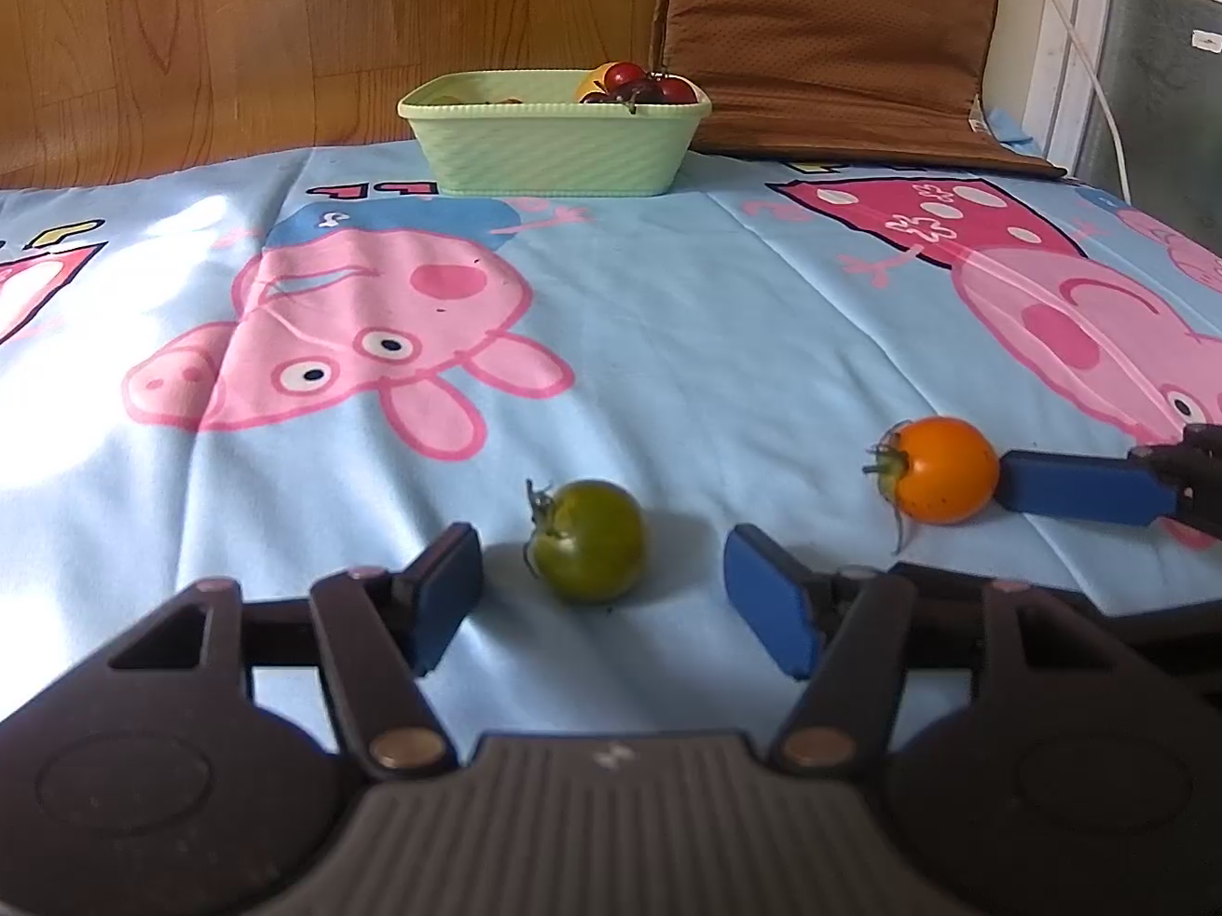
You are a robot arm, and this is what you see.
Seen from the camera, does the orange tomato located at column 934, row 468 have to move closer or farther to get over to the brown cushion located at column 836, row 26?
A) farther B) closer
A
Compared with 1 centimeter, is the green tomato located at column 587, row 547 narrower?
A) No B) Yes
A
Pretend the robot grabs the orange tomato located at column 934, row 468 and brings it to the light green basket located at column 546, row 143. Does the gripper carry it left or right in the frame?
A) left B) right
A
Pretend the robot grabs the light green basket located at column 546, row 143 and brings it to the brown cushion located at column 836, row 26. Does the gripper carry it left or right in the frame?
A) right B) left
A
